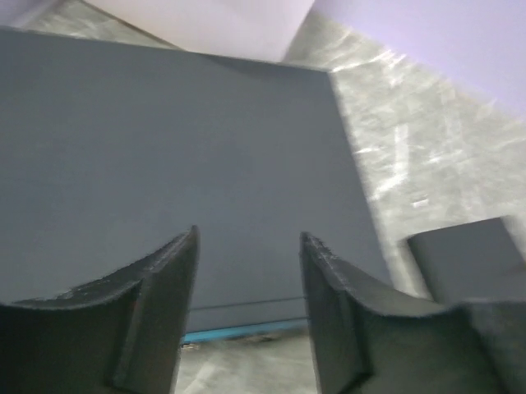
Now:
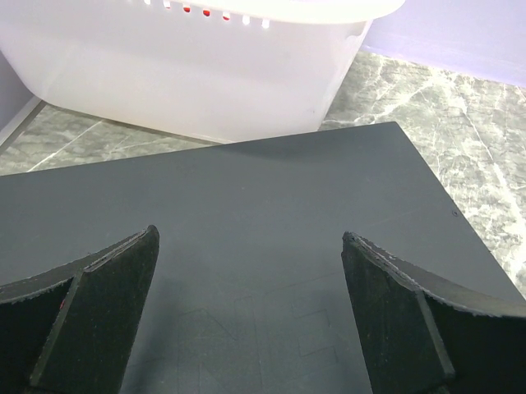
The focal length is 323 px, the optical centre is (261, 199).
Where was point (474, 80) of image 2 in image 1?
[416, 63]
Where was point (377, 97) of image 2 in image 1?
[334, 56]
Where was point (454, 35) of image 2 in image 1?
[407, 23]
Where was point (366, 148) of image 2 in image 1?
[303, 81]
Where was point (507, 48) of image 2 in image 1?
[443, 43]
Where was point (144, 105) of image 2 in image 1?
[150, 12]
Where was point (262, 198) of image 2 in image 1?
[220, 92]
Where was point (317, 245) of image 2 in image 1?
[247, 127]
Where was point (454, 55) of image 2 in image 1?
[405, 40]
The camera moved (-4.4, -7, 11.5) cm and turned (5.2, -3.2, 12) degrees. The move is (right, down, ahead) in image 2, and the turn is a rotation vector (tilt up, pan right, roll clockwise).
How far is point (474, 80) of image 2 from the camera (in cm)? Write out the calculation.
Match in image 1: (416, 63)
Lens distortion: small
Without the rotation = (416, 63) rotated by (-5.2, 3.2, -12) degrees = (404, 63)
Disparity in x = 404 - 474 = -70 px
Pixels from centre = 404 - 261 = 143 px
Depth = (focal length * move right - pixels from centre * move ahead) / disparity = (323 * (-4.4) - 143 * 11.5) / (-70) = (-1421.2 - 1644.5) / (-70) = -3065.7 / (-70) = 43.8 cm
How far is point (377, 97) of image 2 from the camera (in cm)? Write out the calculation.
Match in image 1: (334, 56)
Lens distortion: small
Without the rotation = (334, 56) rotated by (-5.2, 3.2, -12) degrees = (322, 75)
Disparity in x = 322 - 377 = -55 px
Pixels from centre = 322 - 261 = 61 px
Depth = (focal length * move right - pixels from centre * move ahead) / disparity = (323 * (-4.4) - 61 * 11.5) / (-55) = (-1421.2 - 701.5) / (-55) = -2122.7 / (-55) = 38.6 cm
